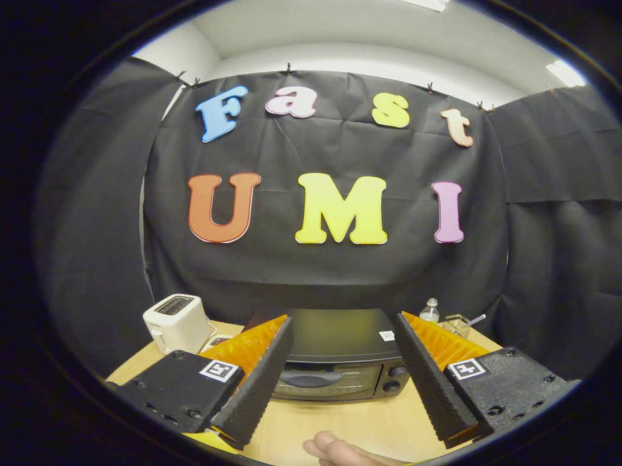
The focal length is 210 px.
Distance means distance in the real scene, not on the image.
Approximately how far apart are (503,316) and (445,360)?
1154mm

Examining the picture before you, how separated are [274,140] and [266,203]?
314mm

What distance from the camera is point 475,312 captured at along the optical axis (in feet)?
2.340

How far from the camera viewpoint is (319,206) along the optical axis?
2.515 feet

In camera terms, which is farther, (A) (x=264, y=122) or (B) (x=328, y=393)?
(A) (x=264, y=122)

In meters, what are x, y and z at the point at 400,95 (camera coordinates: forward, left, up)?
(0.862, -0.450, 0.896)

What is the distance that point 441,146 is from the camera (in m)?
0.818

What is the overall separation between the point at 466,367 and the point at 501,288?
1.135 m

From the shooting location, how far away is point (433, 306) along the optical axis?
46.4cm

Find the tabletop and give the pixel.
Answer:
(346, 424)

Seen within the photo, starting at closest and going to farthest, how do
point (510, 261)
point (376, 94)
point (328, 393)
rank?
point (328, 393), point (510, 261), point (376, 94)

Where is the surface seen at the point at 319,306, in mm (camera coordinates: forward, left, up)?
(714, -22, -299)

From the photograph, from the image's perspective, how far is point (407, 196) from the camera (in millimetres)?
780

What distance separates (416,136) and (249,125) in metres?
0.779

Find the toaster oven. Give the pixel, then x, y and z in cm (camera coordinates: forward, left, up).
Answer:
(339,362), at (27.2, -3.6, -23.3)

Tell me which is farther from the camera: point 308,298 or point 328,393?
point 308,298

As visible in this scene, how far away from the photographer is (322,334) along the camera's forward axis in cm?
36.5

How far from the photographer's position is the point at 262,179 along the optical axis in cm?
77.6

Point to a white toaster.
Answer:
(176, 321)

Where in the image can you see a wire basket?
(456, 323)

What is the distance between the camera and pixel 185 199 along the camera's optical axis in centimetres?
75.9

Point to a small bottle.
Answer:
[429, 310]
